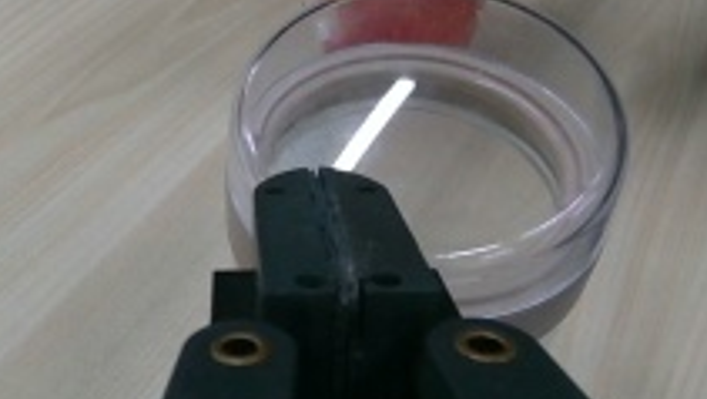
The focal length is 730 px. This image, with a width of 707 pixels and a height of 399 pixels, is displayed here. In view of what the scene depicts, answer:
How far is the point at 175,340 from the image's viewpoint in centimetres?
22.5

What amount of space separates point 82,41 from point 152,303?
152 mm

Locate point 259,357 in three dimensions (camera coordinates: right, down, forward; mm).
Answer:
(-9, 15, 71)

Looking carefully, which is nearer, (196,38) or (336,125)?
(336,125)

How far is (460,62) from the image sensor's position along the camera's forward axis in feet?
0.58

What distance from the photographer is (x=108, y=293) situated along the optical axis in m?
0.23

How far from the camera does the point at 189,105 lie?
0.30 m

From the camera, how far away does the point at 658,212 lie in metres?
0.28

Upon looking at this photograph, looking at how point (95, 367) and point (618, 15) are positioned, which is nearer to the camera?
point (95, 367)

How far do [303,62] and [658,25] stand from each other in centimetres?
25.3

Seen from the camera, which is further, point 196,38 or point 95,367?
point 196,38

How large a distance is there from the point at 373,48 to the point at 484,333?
0.11 m

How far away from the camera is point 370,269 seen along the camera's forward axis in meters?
0.09

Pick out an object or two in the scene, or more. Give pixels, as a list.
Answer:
- glass [427,135]

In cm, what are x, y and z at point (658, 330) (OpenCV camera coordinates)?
(9.5, 4.1, 24.5)

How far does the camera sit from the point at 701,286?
25.9 cm

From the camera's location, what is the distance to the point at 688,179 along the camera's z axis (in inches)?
11.50

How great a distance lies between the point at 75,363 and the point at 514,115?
0.15 m
